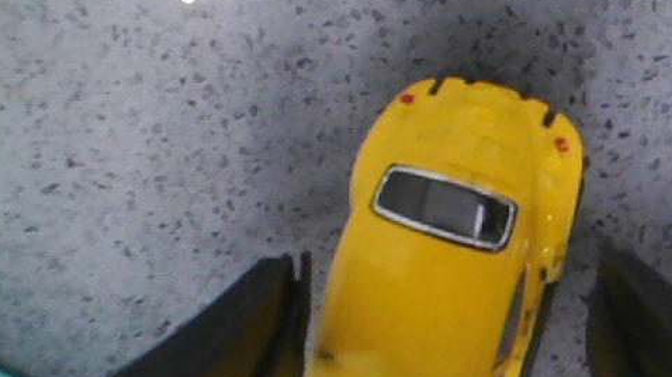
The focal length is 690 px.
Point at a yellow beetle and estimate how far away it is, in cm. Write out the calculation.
Pixel: (467, 183)
Opposite edges: (330, 278), (534, 325)
Size in pixels = sqrt((534 - 330)^2 + (325 - 278)^2) = 209 px
Real size ≈ 3.7 cm
Depth = focal length * real size / size in pixels = 690 * 3.7 / 209 = 12.2 cm
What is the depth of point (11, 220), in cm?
20.2
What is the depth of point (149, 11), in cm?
17.8
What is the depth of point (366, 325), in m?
0.109
